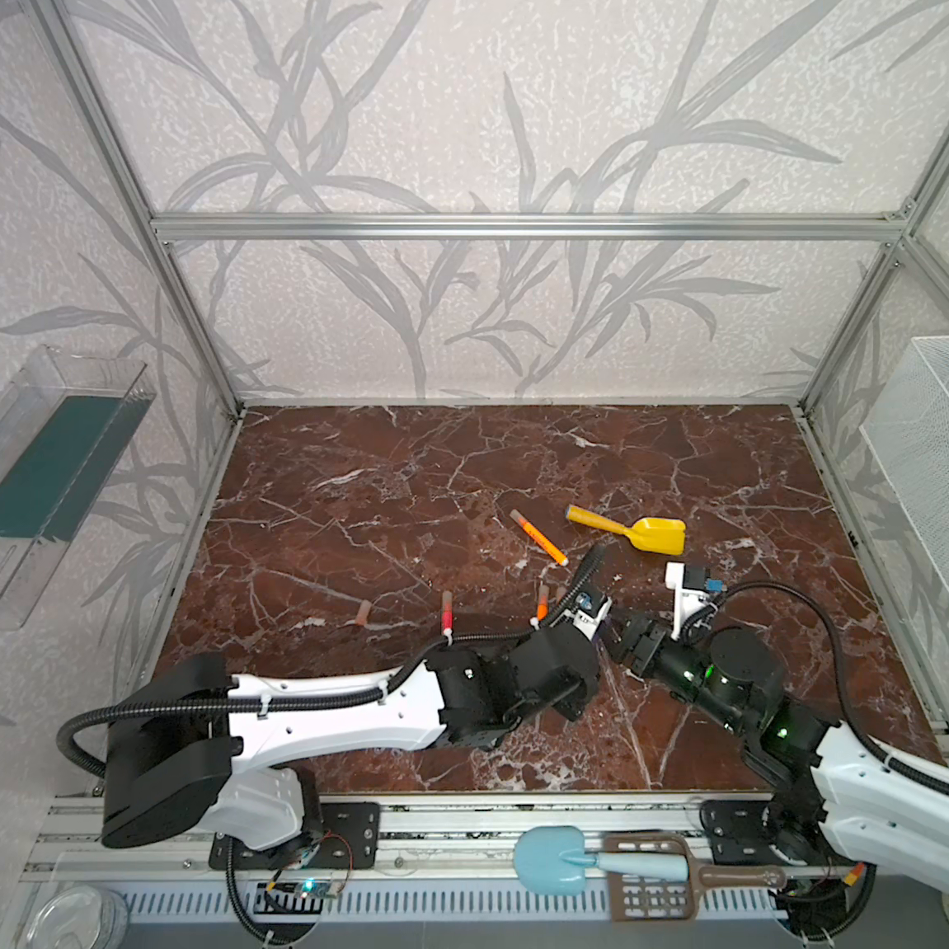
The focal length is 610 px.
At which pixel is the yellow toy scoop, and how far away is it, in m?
(655, 534), 1.035 m
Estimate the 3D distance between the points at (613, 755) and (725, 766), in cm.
14.8
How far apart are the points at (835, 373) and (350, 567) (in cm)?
98.2
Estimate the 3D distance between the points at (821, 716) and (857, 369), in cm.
76.5
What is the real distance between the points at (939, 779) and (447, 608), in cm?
62.2
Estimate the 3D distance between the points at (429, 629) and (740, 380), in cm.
80.8
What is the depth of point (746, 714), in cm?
64.5
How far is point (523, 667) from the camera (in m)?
0.57
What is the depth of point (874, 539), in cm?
109.2
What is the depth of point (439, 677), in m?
0.55
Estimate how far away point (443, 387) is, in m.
1.26
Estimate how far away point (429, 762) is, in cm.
81.3
